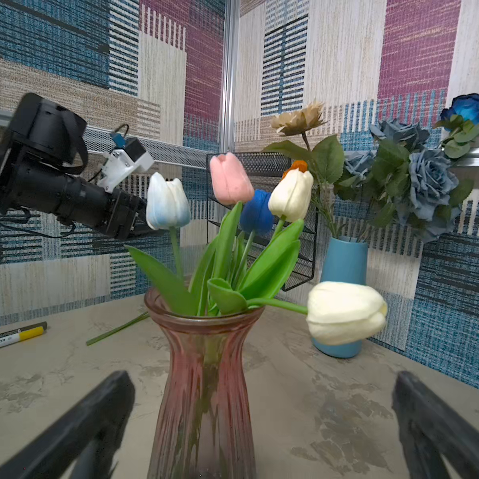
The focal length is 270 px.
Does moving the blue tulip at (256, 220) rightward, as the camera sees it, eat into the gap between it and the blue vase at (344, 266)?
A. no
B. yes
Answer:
B
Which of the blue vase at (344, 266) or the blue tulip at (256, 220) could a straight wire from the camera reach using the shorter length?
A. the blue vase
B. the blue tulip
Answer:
B
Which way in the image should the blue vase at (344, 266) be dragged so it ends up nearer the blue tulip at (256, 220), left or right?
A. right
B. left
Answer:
B
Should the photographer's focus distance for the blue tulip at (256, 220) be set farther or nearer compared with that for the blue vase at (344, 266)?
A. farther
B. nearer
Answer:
B
